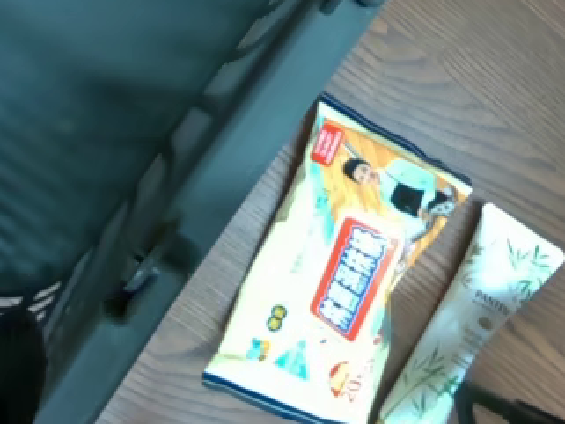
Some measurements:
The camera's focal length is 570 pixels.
**Question:** After rotating this photo by 180 degrees, is the tube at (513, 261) to the left or right of the packet at (372, 199)?
**Answer:** Left

**Question:** Would a robot be mistaken if it reported that the packet at (372, 199) appears left of the tube in the camera image?
**Answer:** No

